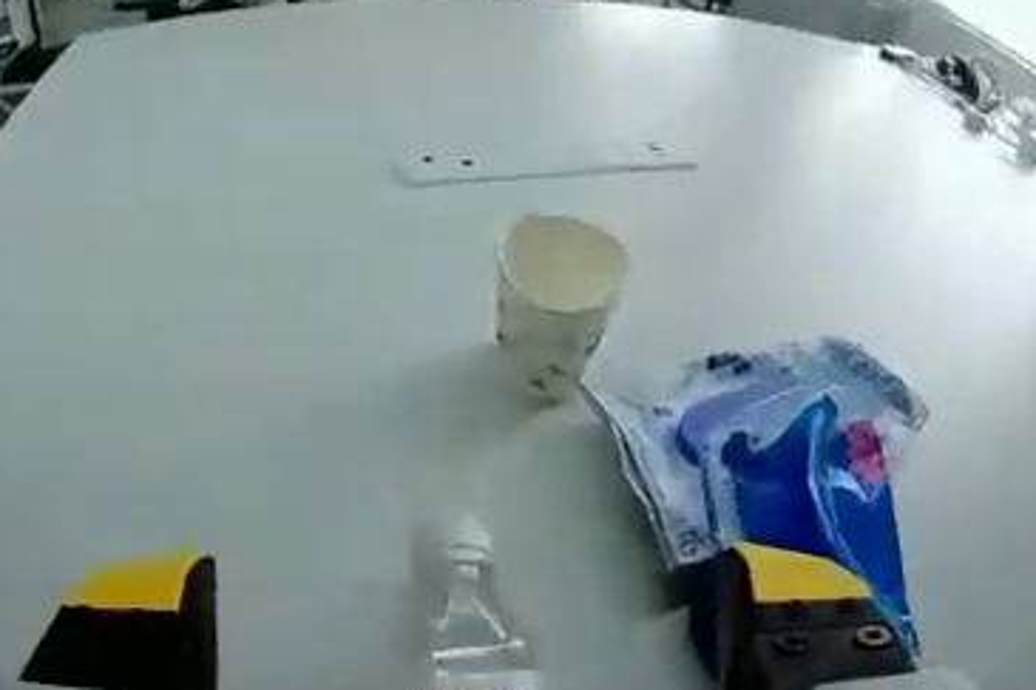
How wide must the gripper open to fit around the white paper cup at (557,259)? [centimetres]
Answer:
5.3cm
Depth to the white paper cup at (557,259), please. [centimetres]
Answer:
30.2cm
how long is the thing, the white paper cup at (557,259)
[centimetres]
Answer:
8.7cm
